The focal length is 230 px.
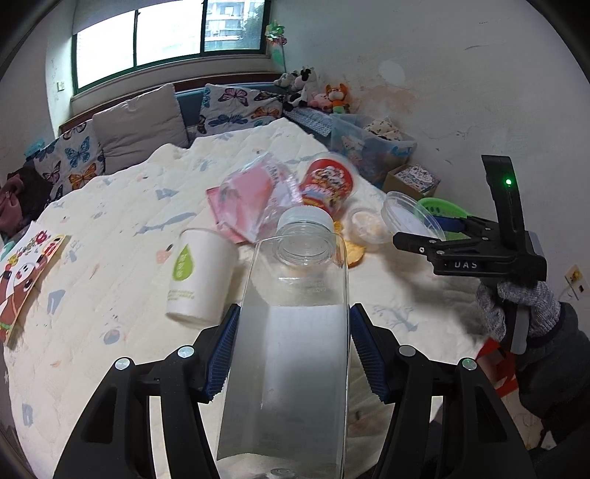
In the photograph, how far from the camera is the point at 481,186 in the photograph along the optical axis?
775 mm

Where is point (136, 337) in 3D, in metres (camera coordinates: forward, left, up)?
(0.189, 0.171, -0.094)

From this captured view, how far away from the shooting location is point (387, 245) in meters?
0.32

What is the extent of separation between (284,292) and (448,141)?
1.20 m

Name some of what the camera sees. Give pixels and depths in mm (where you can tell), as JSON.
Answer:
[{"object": "paper cup", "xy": [199, 273], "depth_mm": 186}, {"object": "pink wrapper", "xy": [250, 199], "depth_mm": 256}, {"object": "clear bottle", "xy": [295, 324]}]

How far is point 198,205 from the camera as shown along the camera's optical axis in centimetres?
34.3

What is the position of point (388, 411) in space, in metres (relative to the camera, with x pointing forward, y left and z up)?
(0.163, -0.090, -0.152)

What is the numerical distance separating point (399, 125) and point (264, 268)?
1.32 metres

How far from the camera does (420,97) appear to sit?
0.85 m

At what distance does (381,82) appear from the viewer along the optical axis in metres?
1.00

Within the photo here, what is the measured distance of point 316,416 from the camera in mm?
78

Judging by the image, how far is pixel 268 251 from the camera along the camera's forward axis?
0.14 metres

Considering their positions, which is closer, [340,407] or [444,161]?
[340,407]

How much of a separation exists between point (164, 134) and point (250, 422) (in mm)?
1557

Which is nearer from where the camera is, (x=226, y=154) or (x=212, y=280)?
(x=212, y=280)

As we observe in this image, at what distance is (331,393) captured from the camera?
0.276 ft

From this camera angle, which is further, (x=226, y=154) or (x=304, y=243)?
(x=226, y=154)

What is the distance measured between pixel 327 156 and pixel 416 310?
0.823ft
